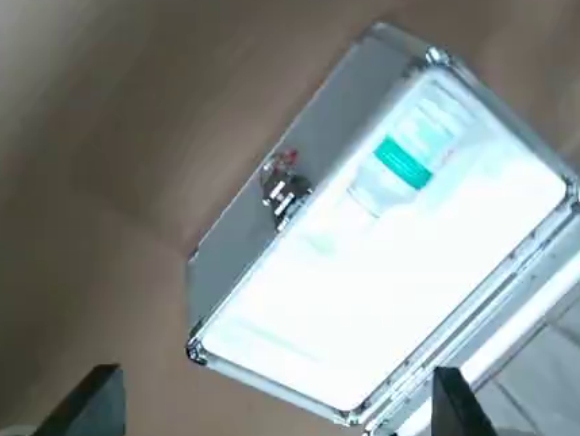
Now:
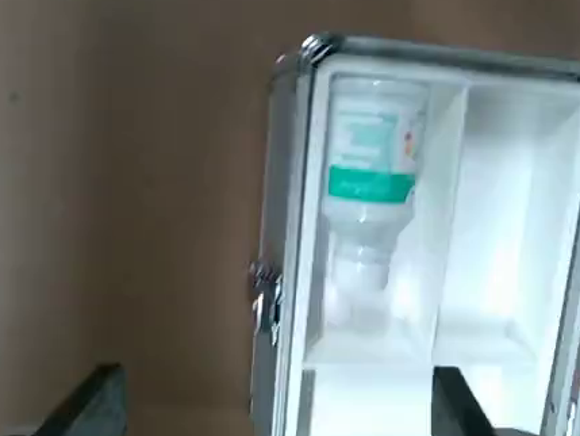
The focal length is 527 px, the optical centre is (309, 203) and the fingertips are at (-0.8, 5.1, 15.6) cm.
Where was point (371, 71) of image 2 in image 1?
[455, 92]
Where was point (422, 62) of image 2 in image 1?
[485, 106]
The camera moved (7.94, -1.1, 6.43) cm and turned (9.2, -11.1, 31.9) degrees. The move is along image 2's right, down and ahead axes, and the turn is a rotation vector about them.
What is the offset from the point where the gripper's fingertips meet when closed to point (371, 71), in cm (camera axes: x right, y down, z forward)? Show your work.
Same point in image 1: (455, 92)
Lens distortion: small
Corrected for the turn = (455, 92) rotated by (-9.2, 11.1, -31.9) degrees = (498, 80)
Parallax in x = 498 - 371 = 127 px
Pixels from centre = 498 - 309 = 189 px
Depth = (focal length × move right - pixels from centre × move ahead) / parallax = (527 × 7.94 - 189 × 6.43) / 127 = (4184.38 - 1215.27) / 127 = 2969.11 / 127 = 23.4 cm
Right of the camera = (x - centre x) × depth / focal length = (371 - 309) × 23.4 / 527 = 2.8 cm
Down from the camera = (y - centre y) × depth / focal length = (71 - 203) × 23.4 / 527 = -5.9 cm
Offset = (right, down, depth) - fingertips = (2.8, -5.9, 23.4) - (-0.8, 5.1, 15.6) = (3.6, -11.0, 7.8) cm
Between the fingers? no
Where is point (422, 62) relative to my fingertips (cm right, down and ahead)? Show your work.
Same point in image 1: (485, 106)
Lens distortion: small
Corrected for the turn = (485, 106) rotated by (-9.2, 11.1, -31.9) degrees = (534, 74)
Parallax in x = 534 - 422 = 112 px
Pixels from centre = 534 - 309 = 225 px
Depth = (focal length × move right - pixels from centre × move ahead) / parallax = (527 × 7.94 - 225 × 6.43) / 112 = (4184.38 - 1446.75) / 112 = 2737.63 / 112 = 24.4 cm
Right of the camera = (x - centre x) × depth / focal length = (422 - 309) × 24.4 / 527 = 5.2 cm
Down from the camera = (y - centre y) × depth / focal length = (62 - 203) × 24.4 / 527 = -6.5 cm
Offset = (right, down, depth) - fingertips = (5.2, -6.5, 24.4) - (-0.8, 5.1, 15.6) = (6.0, -11.6, 8.8) cm
Between the fingers? no
